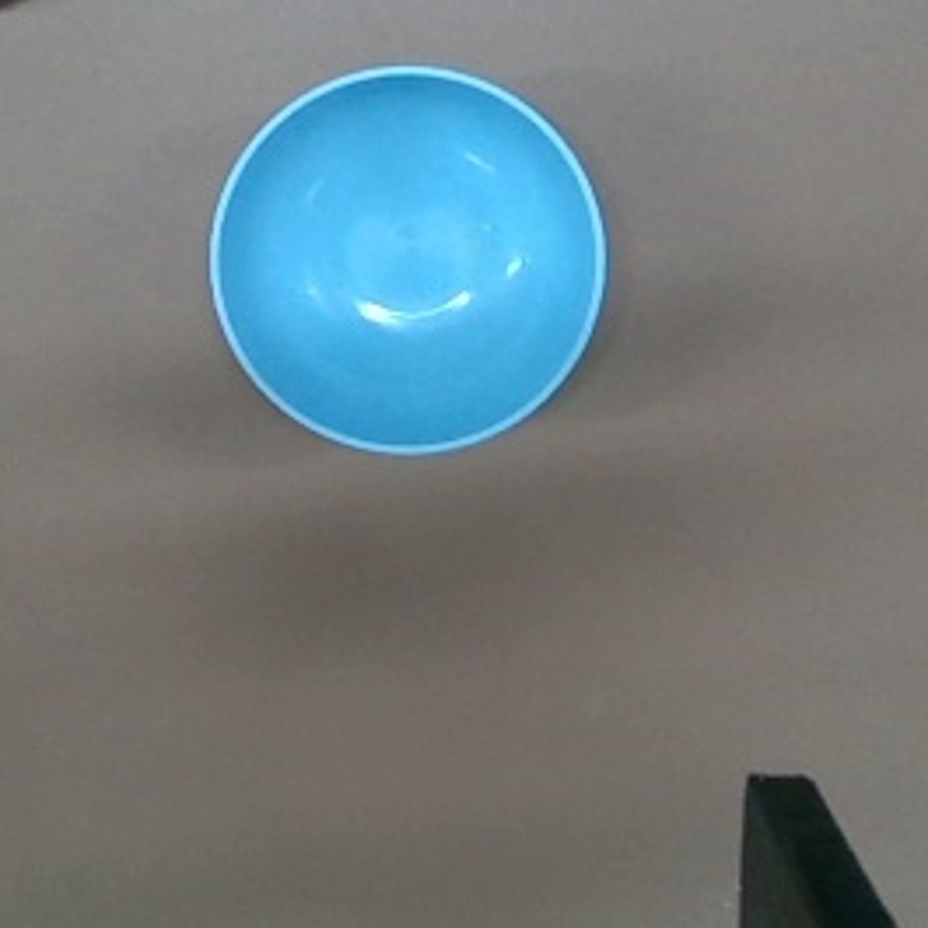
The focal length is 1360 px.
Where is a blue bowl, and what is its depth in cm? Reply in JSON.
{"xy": [411, 260], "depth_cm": 49.9}
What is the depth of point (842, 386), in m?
0.53
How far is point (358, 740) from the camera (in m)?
0.55
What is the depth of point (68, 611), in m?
0.54
